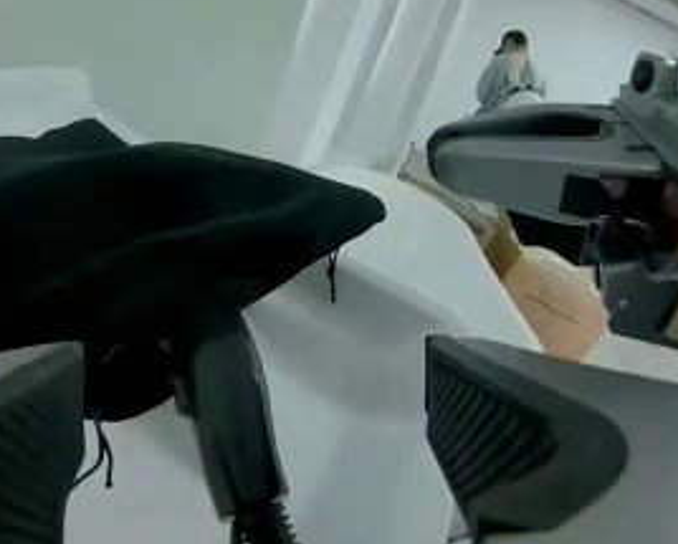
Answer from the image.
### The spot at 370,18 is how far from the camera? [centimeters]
About 103.3 cm.

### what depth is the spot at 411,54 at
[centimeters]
Looks like 181.8 cm.

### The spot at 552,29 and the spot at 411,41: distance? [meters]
approx 2.323 m

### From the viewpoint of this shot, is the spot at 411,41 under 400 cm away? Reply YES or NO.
YES.

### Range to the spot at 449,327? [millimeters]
That's 311 mm.

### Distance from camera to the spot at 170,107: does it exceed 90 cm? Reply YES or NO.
NO.

